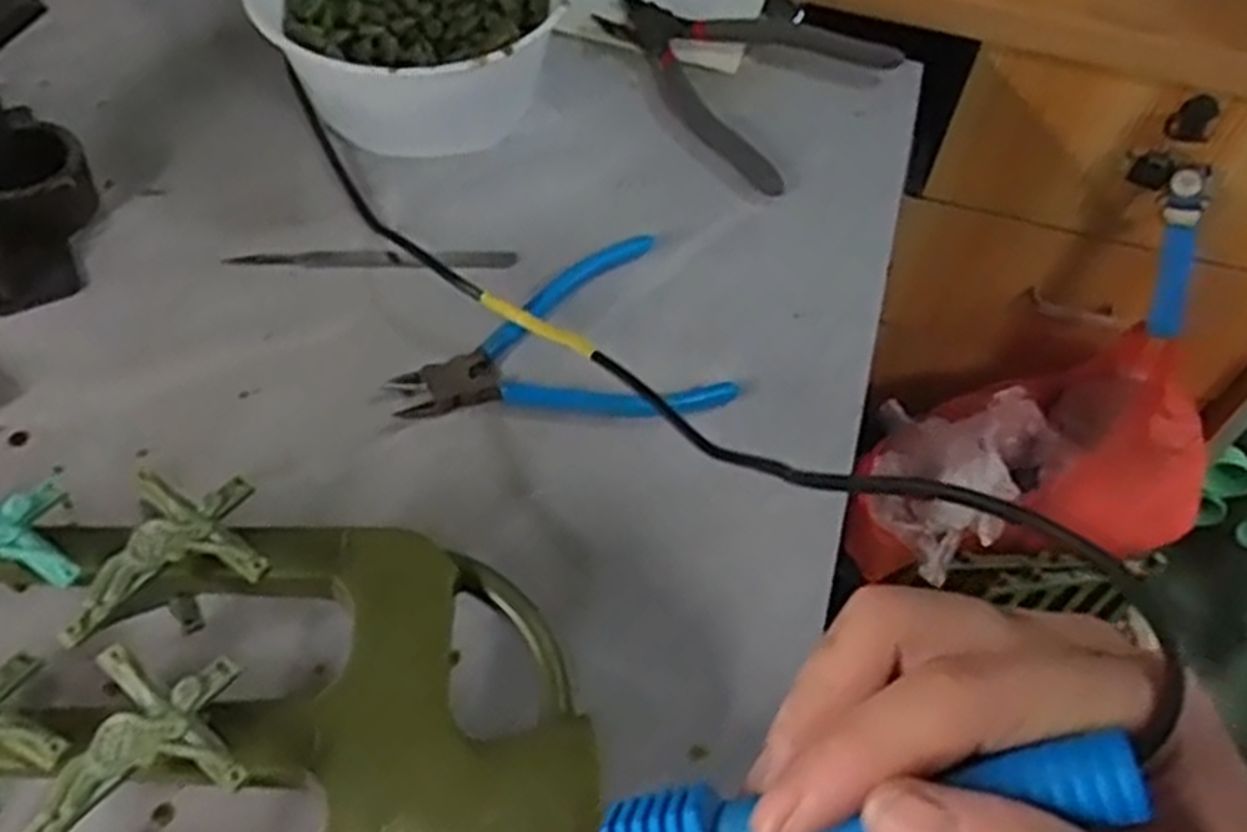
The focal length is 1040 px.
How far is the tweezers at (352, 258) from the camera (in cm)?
51.8
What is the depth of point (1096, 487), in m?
0.780
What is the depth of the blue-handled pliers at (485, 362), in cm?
47.8
